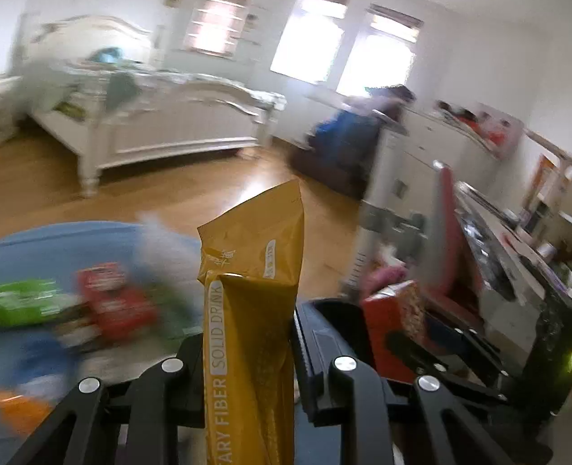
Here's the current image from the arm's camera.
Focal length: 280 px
Point (344, 57) is at a depth of two hundred ninety-three centimetres.
As for point (46, 203) and point (274, 54), the farther away is point (274, 54).
The distance from the camera to point (326, 46) is three hundred one centimetres.
